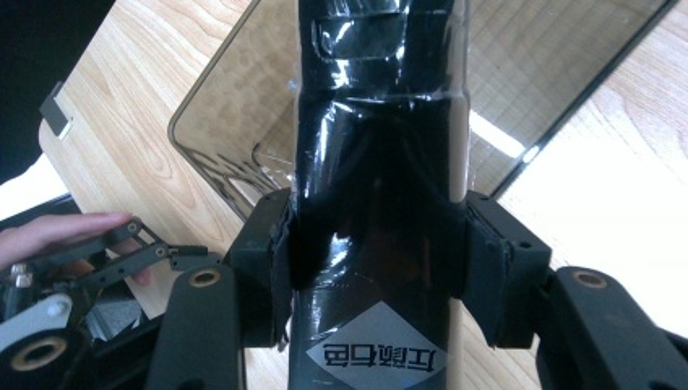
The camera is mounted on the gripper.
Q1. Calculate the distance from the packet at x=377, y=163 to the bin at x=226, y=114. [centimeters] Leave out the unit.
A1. 17.2

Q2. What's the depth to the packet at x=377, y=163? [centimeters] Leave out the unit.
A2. 7.5

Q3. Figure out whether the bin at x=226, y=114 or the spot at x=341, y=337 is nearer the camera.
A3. spot at x=341, y=337

